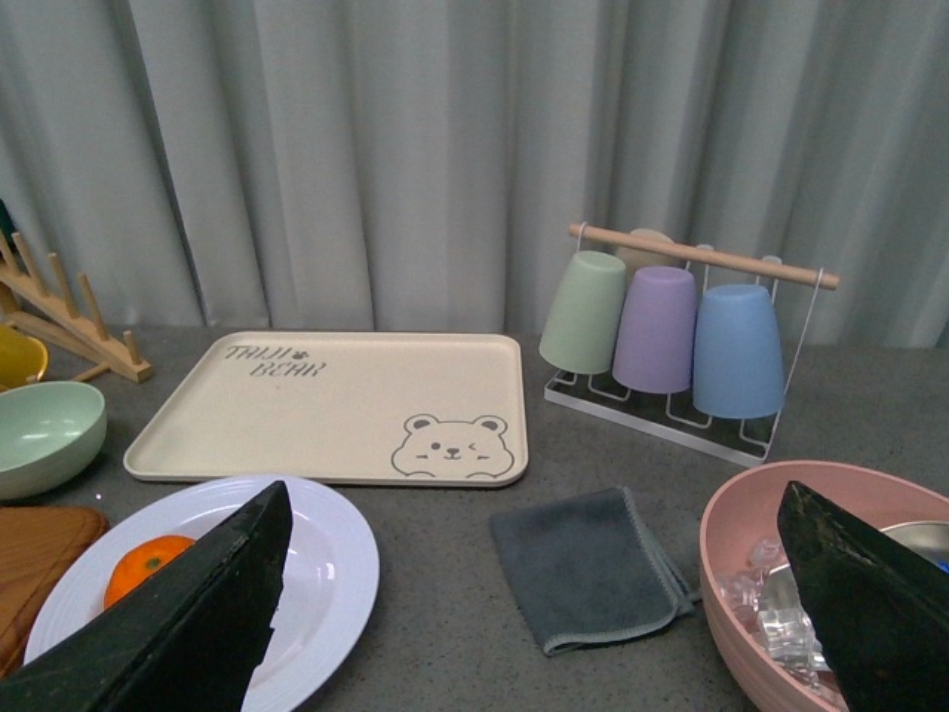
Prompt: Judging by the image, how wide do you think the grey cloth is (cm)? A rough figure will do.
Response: That'd be about 13 centimetres.

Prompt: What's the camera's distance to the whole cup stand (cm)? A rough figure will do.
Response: That's 65 centimetres.

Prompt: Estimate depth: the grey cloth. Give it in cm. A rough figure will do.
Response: 45 centimetres from the camera.

